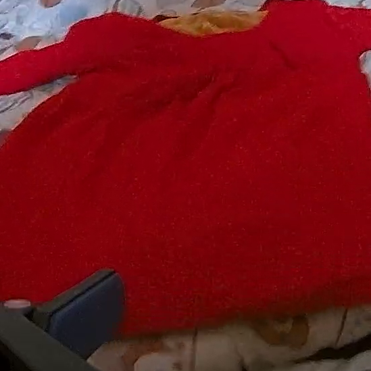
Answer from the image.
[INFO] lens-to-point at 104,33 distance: 66.2 cm
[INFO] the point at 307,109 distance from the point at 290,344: 20.4 cm
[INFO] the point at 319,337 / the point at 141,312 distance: 9.7 cm
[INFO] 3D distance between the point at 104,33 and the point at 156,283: 47.5 cm
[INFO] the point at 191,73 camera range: 51.7 cm
